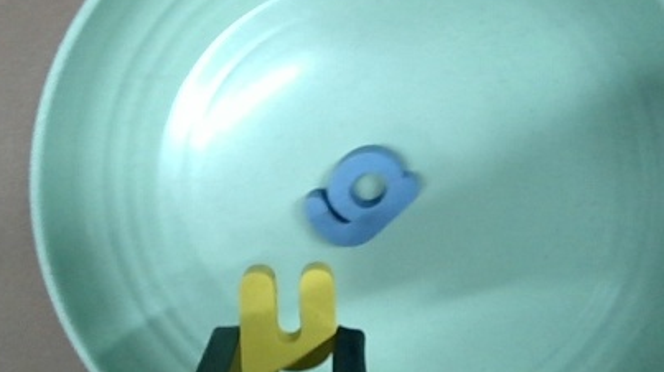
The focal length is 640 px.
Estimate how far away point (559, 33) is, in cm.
18.4
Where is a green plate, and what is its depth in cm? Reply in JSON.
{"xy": [414, 4], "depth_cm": 18.9}
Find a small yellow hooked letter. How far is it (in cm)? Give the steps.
Pixel: (272, 351)
Opposite edges: (241, 336), (333, 336)
Apparent size = 333 − 241 = 92 px
True size ≈ 2.1 cm
Depth = focal length × true size ÷ apparent size = 640 × 2.1 ÷ 92 = 14.6 cm
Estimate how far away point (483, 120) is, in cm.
19.5
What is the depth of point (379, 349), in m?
0.213
